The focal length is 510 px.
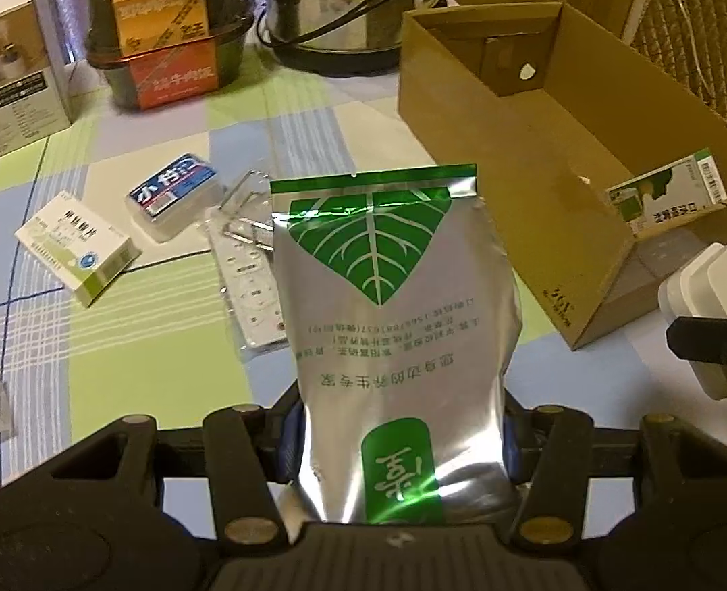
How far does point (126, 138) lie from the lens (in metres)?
0.52

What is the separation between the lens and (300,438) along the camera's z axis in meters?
0.11

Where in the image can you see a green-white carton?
[79, 245]

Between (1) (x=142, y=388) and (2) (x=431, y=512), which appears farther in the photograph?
(1) (x=142, y=388)

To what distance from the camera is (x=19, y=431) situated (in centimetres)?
31.8

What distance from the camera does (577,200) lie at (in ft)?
0.99

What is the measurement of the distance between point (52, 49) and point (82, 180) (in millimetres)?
177

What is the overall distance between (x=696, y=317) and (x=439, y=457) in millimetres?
134

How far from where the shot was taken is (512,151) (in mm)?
356

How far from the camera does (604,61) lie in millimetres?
466

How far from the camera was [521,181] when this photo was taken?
1.180 ft

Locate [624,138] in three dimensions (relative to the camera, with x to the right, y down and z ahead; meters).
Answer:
(0.289, -0.172, 0.487)

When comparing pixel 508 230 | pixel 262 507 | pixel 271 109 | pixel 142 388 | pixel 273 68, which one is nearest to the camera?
pixel 262 507

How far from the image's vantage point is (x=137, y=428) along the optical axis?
0.297 ft

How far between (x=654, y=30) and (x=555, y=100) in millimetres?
471

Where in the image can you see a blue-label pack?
[174, 188]

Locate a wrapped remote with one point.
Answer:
[255,299]

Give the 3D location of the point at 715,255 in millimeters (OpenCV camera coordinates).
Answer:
(158, -16, 187)

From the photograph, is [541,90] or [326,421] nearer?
[326,421]

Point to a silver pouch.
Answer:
(397,279)

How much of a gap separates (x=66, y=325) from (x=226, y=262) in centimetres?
15.5
